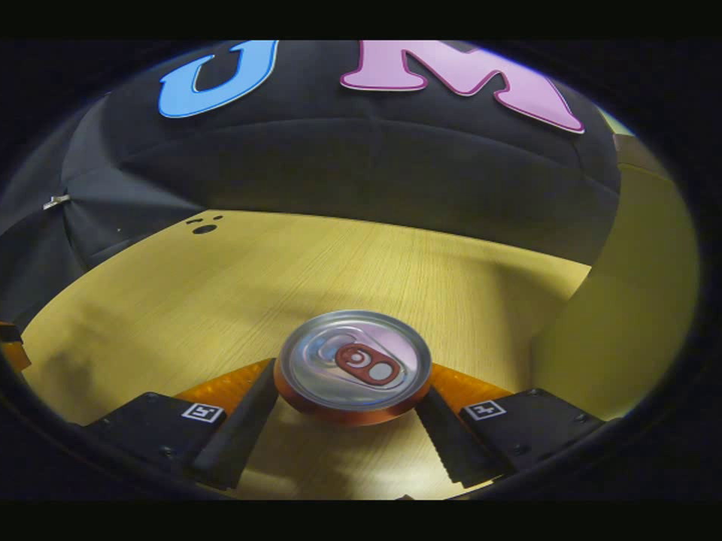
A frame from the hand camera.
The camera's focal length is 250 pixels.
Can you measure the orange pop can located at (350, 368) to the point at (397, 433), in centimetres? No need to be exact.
roughly 11 centimetres
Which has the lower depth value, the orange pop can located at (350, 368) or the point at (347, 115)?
the orange pop can located at (350, 368)
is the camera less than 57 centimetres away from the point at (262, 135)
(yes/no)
yes
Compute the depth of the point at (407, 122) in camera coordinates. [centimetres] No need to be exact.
roughly 29 centimetres
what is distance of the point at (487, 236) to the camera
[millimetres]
roughly 454 millimetres
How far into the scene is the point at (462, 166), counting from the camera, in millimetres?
roughly 330 millimetres
